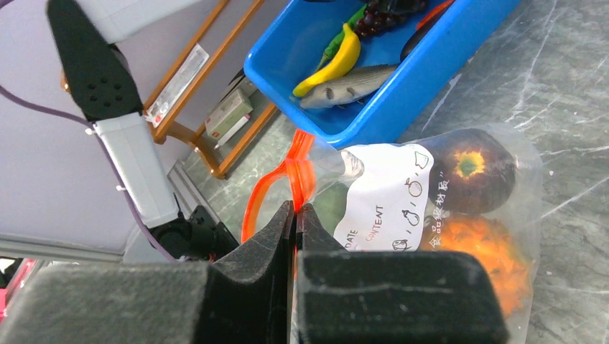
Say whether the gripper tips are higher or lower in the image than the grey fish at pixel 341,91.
Lower.

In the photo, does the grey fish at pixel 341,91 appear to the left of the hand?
No.

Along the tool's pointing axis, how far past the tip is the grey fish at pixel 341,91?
~0.342m.

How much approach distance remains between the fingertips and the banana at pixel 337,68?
~0.407m.

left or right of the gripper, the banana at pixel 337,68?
Right.

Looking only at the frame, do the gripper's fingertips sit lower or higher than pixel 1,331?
Higher.

